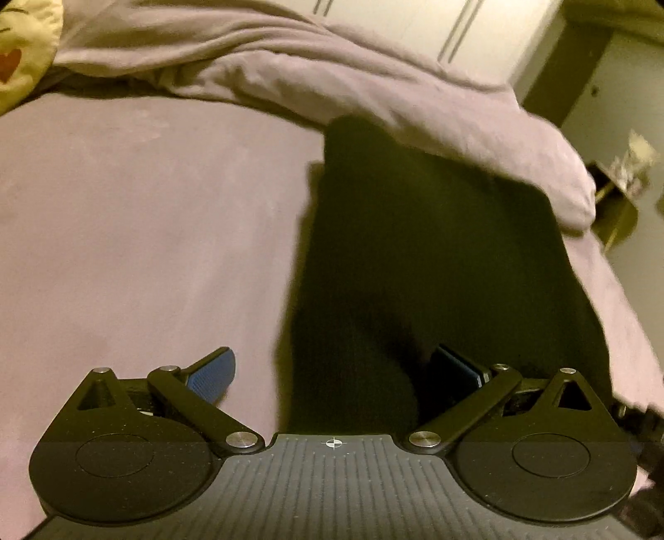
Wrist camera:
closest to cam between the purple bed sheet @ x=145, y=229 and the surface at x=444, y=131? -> the purple bed sheet @ x=145, y=229
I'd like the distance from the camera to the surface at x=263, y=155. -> roughly 31.1 centimetres
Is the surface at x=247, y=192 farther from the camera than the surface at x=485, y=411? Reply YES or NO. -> YES
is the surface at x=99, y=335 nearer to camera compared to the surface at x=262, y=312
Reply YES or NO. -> YES
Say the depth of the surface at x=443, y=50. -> roughly 143.1 centimetres
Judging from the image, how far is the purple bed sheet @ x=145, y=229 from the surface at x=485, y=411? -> roughly 22.9 centimetres
